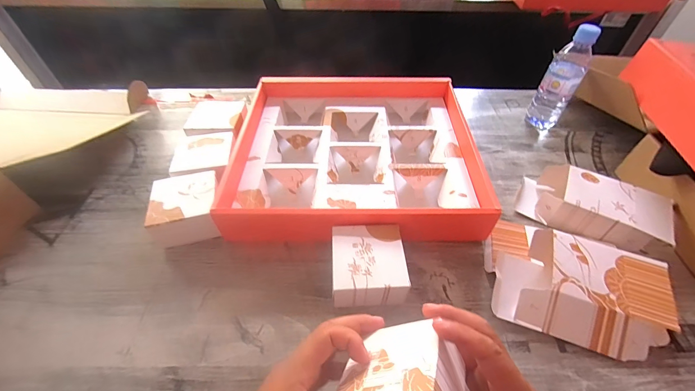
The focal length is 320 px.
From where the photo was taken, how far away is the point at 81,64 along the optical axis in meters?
1.207

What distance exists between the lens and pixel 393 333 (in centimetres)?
28.3

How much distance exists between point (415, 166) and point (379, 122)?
13.0 cm

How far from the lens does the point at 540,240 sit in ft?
1.312

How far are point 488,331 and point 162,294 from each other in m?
0.381

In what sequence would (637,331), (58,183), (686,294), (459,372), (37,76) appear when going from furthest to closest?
1. (37,76)
2. (58,183)
3. (686,294)
4. (637,331)
5. (459,372)

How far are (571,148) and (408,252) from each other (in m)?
0.400

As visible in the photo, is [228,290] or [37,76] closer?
[228,290]

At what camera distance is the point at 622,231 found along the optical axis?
41.3 cm

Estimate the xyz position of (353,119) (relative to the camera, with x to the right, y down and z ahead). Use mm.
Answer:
(13, -146, 599)

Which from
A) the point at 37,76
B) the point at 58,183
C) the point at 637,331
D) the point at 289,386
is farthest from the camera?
the point at 37,76

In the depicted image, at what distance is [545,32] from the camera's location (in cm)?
81.8

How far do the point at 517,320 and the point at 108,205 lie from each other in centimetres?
60.5

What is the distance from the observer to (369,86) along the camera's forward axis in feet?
2.126

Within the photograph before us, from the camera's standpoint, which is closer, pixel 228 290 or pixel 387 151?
pixel 228 290

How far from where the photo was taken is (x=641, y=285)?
0.365 meters

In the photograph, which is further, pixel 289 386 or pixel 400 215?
pixel 400 215

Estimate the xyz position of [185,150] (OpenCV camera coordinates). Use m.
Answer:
(-0.256, -0.072, 0.507)

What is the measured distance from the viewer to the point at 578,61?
532 mm

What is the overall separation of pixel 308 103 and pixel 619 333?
1.897ft

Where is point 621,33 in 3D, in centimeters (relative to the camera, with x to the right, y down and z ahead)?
(86.9, -51.2, 96.6)

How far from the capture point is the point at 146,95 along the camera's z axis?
27.45 inches

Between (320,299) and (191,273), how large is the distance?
177 mm
